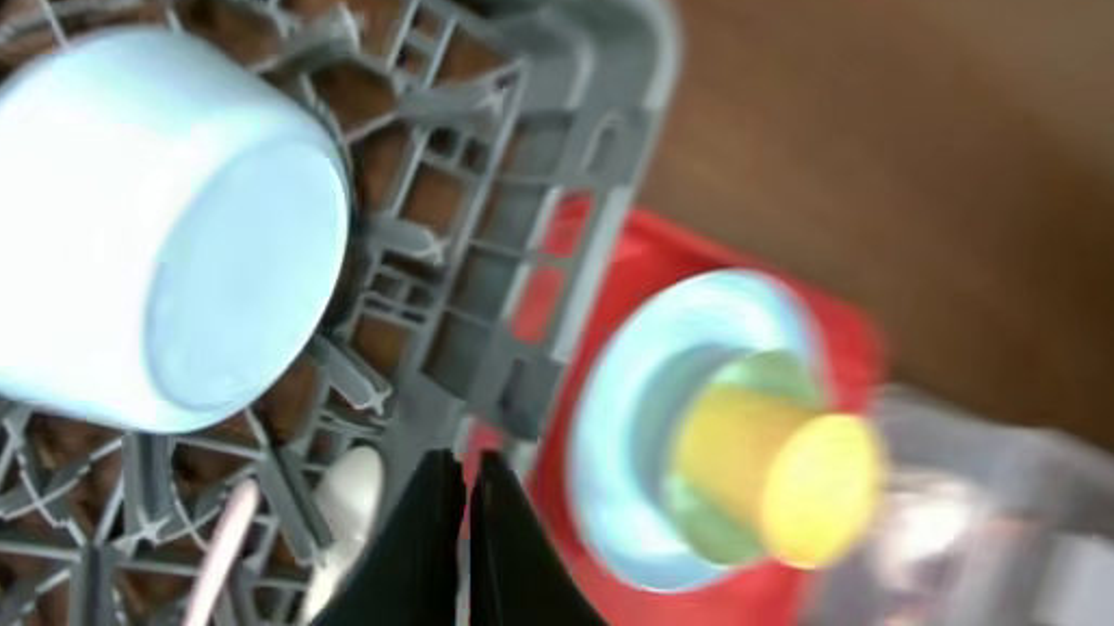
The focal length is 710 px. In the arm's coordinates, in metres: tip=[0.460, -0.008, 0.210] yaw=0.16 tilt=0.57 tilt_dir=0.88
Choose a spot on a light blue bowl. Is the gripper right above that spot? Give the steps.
Light blue bowl: pixel (131, 226)
Going straight down, the gripper lands at: (279, 314)
Offset right in the picture ≈ -0.039 m
Offset up in the picture ≈ 0.029 m
Picture right, in the arm's axes = (cos(yaw), sin(yaw)) = (cos(0.16), sin(0.16)) = (0.987, 0.159)
Picture up, in the arm's axes = (-sin(yaw), cos(yaw)) = (-0.159, 0.987)
Move = offset right * picture right + offset up * picture up = -0.039 * (0.987, 0.159) + 0.029 * (-0.159, 0.987) = (-0.043, 0.022) m
New position = tip + move = (0.460, -0.008) + (-0.043, 0.022) = (0.417, 0.014) m
Distance to move = sqrt((-0.043)^2 + 0.022^2) = 0.048 m
Lined up (within 0.02 m)? 0.048 >= 0.02, so no
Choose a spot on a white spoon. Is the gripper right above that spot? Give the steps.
White spoon: pixel (343, 494)
Going straight down, the gripper lands at: (279, 314)
Offset right in the picture ≈ 0.036 m
Offset up in the picture ≈ -0.089 m
Picture right, in the arm's axes = (cos(yaw), sin(yaw)) = (cos(0.16), sin(0.16)) = (0.987, 0.159)
Picture up, in the arm's axes = (-sin(yaw), cos(yaw)) = (-0.159, 0.987)
Move = offset right * picture right + offset up * picture up = 0.036 * (0.987, 0.159) + (-0.089) * (-0.159, 0.987) = (0.050, -0.082) m
New position = tip + move = (0.460, -0.008) + (0.050, -0.082) = (0.510, -0.090) m
Distance to move = sqrt(0.050^2 + (-0.082)^2) = 0.096 m
Lined up (within 0.02 m)? 0.096 >= 0.02, so no
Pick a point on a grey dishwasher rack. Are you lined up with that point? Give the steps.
Grey dishwasher rack: pixel (610, 85)
Going straight down, the gripper lands at: (279, 314)
Offset right in the picture ≈ 0.128 m
Offset up in the picture ≈ 0.077 m
Picture right, in the arm's axes = (cos(yaw), sin(yaw)) = (cos(0.16), sin(0.16)) = (0.987, 0.159)
Picture up, in the arm's axes = (-sin(yaw), cos(yaw)) = (-0.159, 0.987)
Move = offset right * picture right + offset up * picture up = 0.128 * (0.987, 0.159) + 0.077 * (-0.159, 0.987) = (0.114, 0.096) m
New position = tip + move = (0.460, -0.008) + (0.114, 0.096) = (0.574, 0.088) m
Distance to move = sqrt(0.114^2 + 0.096^2) = 0.149 m
Lined up (within 0.02 m)? 0.149 >= 0.02, so no
